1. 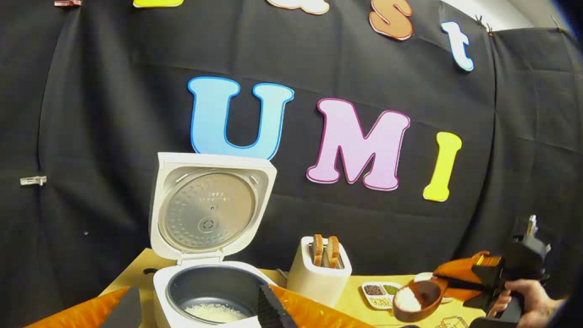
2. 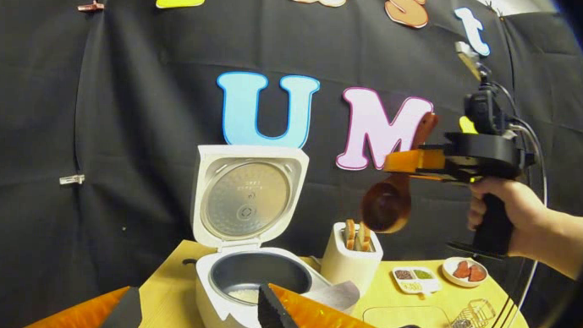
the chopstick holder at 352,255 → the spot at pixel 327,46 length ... 71.6 cm
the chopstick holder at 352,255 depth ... 61.2 cm
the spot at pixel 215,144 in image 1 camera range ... 79.7 cm
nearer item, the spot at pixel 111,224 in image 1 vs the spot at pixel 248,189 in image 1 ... the spot at pixel 248,189 in image 1
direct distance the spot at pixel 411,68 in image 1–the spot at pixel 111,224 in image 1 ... 125.4 cm
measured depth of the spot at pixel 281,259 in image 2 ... 56.7 cm
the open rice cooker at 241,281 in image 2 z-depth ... 55.7 cm
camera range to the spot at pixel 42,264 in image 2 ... 52.8 cm
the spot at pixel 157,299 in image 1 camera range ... 37.0 cm
